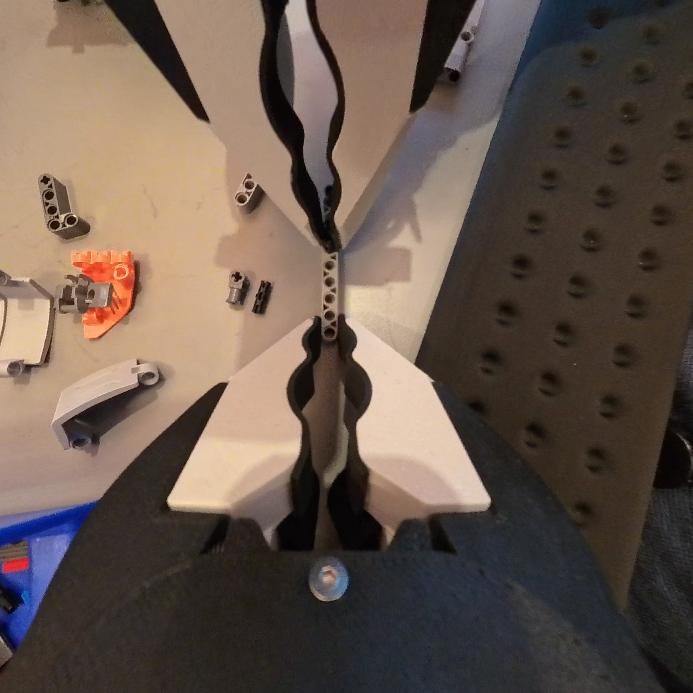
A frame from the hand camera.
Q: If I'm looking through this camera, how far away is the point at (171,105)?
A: Looks like 17.1 centimeters.
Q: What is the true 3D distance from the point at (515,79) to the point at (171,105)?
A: It's about 17.7 centimeters.
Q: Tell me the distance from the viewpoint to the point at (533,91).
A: I'd say 15.7 centimeters.
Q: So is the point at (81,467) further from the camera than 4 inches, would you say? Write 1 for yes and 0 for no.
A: 1
